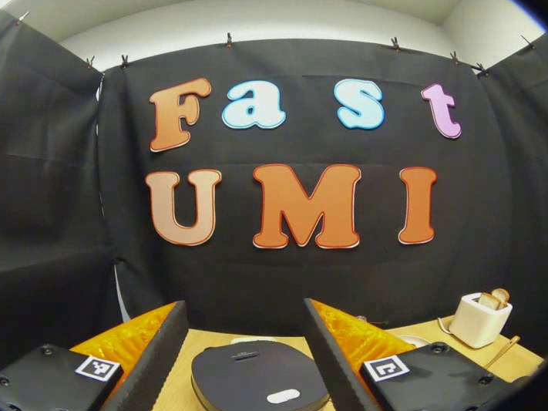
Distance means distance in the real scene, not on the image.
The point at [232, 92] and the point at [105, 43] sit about 88.1 centimetres from each other.
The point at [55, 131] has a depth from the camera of 57.0 centimetres.
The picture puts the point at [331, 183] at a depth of 78.5 centimetres.
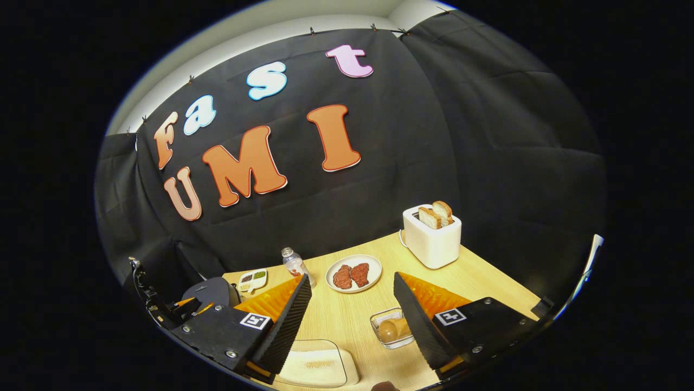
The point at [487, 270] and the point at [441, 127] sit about 71.4 centimetres from each other.
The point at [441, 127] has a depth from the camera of 69.4 centimetres.
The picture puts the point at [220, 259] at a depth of 72.4 centimetres.
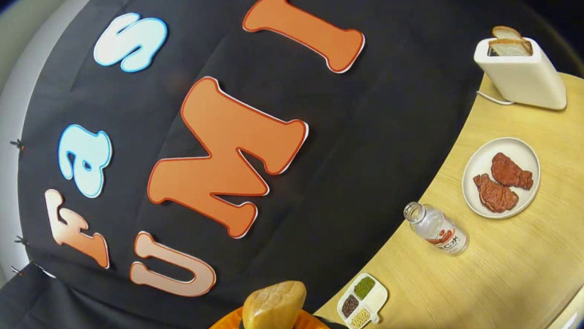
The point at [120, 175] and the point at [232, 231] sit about 35.7 centimetres from each other.
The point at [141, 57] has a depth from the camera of 45.7 centimetres.
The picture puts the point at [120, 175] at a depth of 51.9 centimetres.
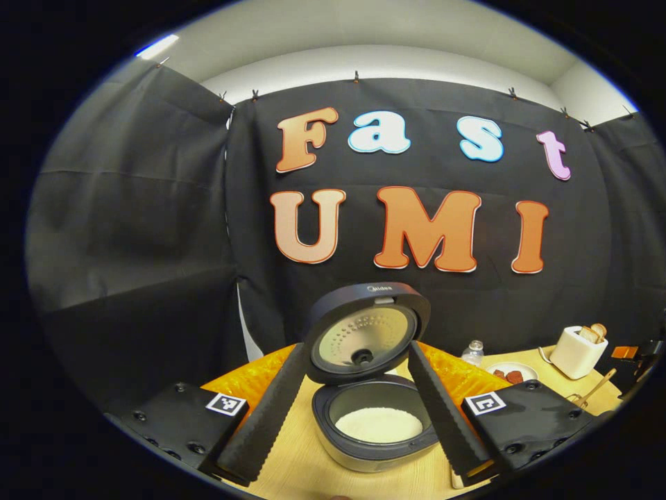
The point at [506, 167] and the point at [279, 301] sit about 111.1 centimetres from each other.
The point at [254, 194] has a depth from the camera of 87.0 centimetres.
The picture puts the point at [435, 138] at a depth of 63.8 centimetres.
